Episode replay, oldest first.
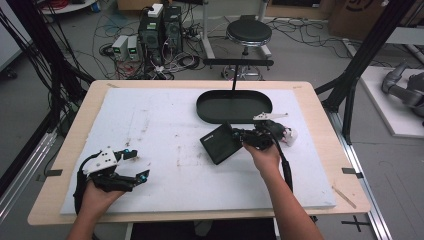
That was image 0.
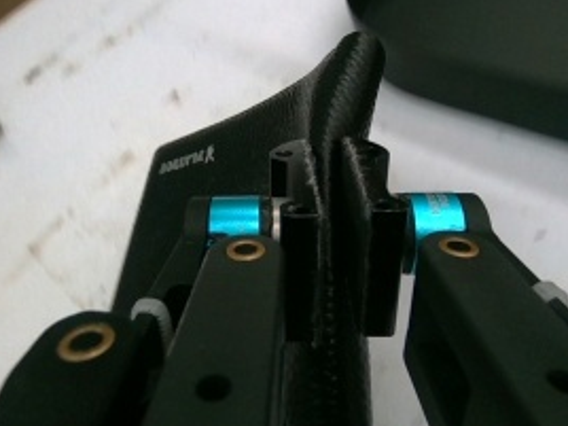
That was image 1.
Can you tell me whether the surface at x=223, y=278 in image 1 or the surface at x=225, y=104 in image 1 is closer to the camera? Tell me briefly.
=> The surface at x=223, y=278 in image 1.
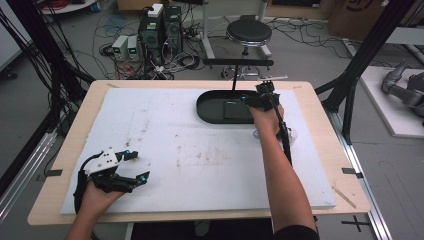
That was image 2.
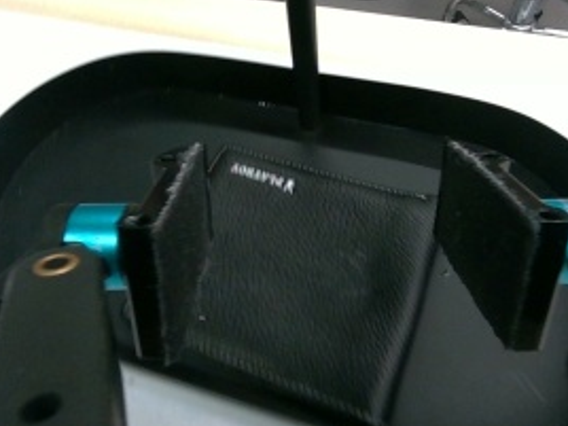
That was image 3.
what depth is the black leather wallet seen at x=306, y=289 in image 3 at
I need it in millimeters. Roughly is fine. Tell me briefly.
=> 184 mm or so.
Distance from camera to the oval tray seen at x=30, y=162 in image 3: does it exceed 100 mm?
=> yep
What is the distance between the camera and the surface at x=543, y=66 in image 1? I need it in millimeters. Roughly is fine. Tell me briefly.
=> It's 198 mm away.
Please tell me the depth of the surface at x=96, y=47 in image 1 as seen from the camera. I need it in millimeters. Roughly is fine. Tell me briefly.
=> It's roughly 358 mm from the lens.
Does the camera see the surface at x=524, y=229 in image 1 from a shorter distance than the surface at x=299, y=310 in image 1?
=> nope
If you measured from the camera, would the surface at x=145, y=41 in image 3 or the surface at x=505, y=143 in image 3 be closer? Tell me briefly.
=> Looks like the surface at x=505, y=143 in image 3.
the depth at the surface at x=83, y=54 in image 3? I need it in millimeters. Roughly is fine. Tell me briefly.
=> Its depth is about 294 mm.
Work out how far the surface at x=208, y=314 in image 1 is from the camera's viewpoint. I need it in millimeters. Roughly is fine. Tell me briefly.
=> 61 mm from the camera.
